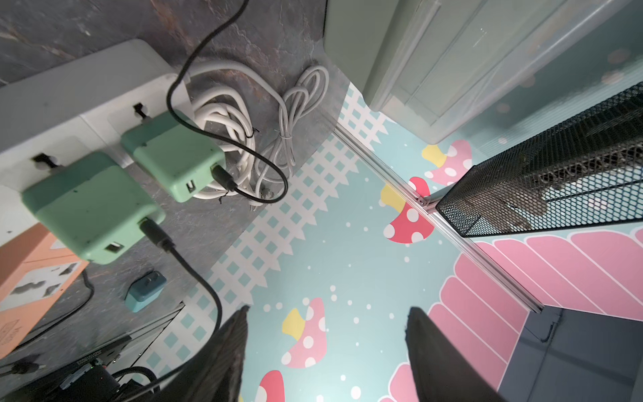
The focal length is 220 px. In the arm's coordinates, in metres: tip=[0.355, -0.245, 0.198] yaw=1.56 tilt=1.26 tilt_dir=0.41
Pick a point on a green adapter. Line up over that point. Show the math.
Green adapter: at (179, 156)
Where the gripper would land: (10, 47)
Error right in the image ≈ 0.001 m
Error up in the image ≈ -0.041 m
Image right, in the arm's axes = (cos(yaw), sin(yaw)) = (cos(1.56), sin(1.56)) = (0.011, 1.000)
Image up, in the arm's axes = (-sin(yaw), cos(yaw)) = (-1.000, 0.011)
Move = error right × image right + error up × image up = 0.001 × (0.011, 1.000) + (-0.041) × (-1.000, 0.011) = (0.041, 0.001) m
Target = tip + move = (0.355, -0.245) + (0.041, 0.001) = (0.396, -0.244) m
Length of the move = √(0.041² + 0.001²) = 0.041 m
Lined up to begin with (within 0.02 m)? 0.041 ≥ 0.02, so no
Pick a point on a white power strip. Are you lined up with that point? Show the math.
White power strip: at (68, 113)
Where the gripper would land: (10, 47)
Error right in the image ≈ -0.010 m, after correcting for the viewing angle (in raw pixels, the point is right of the landing spot)
Error up in the image ≈ -0.011 m
Image right, in the arm's axes = (cos(yaw), sin(yaw)) = (cos(1.56), sin(1.56)) = (0.011, 1.000)
Image up, in the arm's axes = (-sin(yaw), cos(yaw)) = (-1.000, 0.011)
Move = error right × image right + error up × image up = -0.010 × (0.011, 1.000) + (-0.011) × (-1.000, 0.011) = (0.011, -0.010) m
Target = tip + move = (0.355, -0.245) + (0.011, -0.010) = (0.366, -0.255) m
Length of the move = √(0.011² + (-0.010)²) = 0.015 m
Lined up (within 0.02 m)? 0.015 < 0.02, so yes
